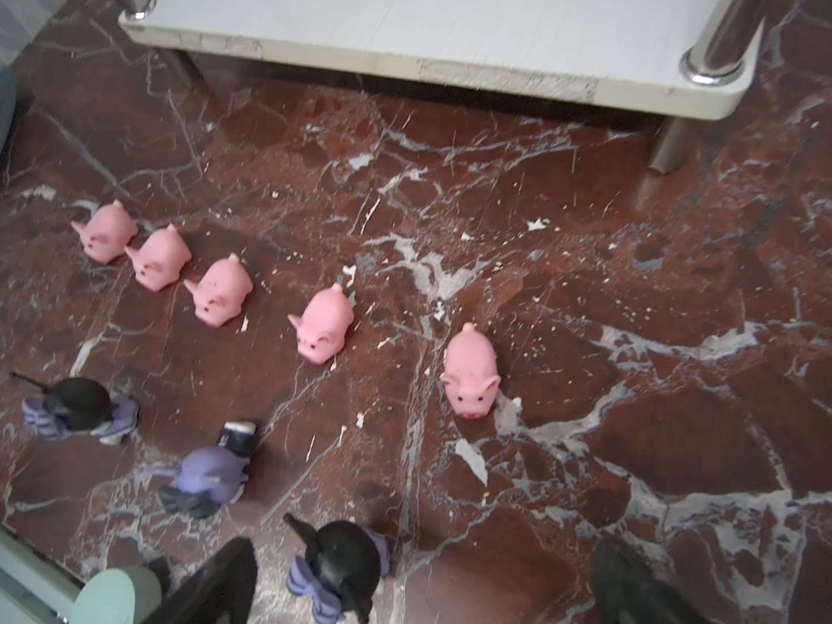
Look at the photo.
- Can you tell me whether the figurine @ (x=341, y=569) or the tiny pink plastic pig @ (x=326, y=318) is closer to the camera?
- The figurine
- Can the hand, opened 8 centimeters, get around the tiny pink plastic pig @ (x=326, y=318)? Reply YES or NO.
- YES
